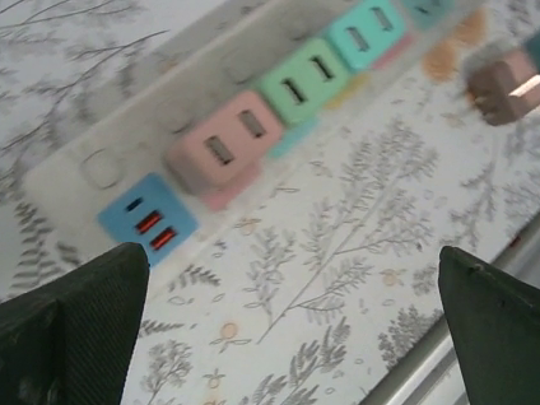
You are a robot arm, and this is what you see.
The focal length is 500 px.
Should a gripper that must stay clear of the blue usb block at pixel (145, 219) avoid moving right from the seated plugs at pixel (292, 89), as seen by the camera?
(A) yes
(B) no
B
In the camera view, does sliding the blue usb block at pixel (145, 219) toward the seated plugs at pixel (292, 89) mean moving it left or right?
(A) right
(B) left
A
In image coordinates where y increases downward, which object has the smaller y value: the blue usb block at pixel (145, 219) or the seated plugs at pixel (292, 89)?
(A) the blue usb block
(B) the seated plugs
B
